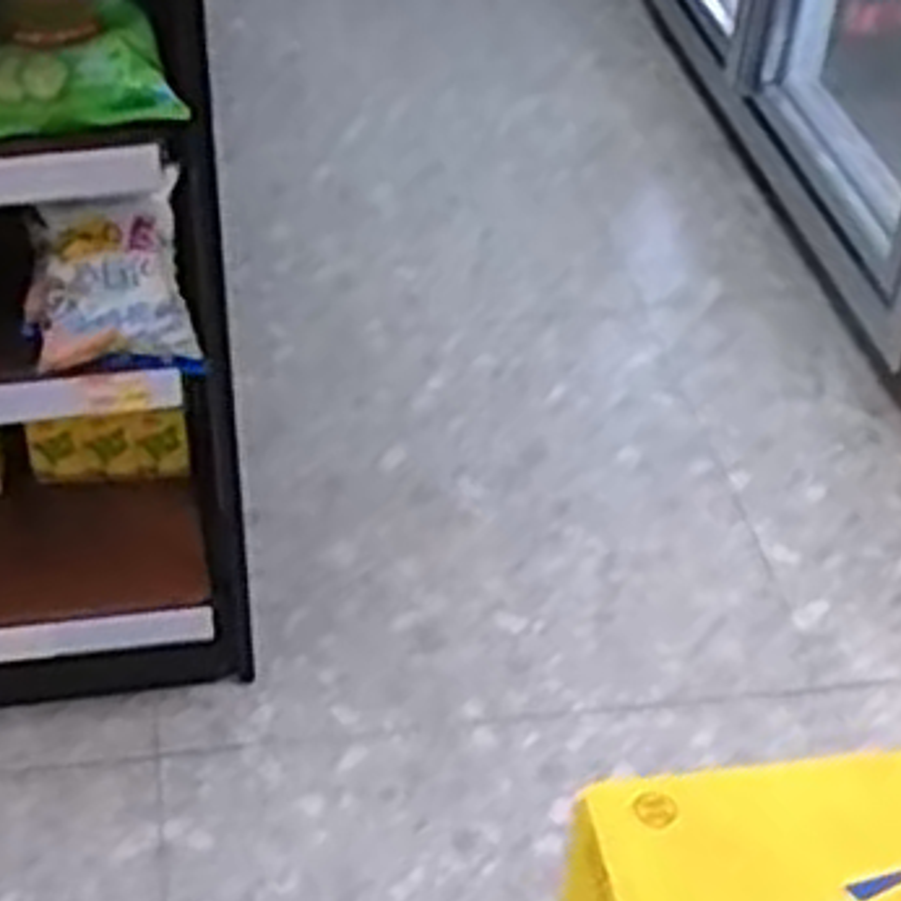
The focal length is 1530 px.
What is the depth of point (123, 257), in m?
1.51
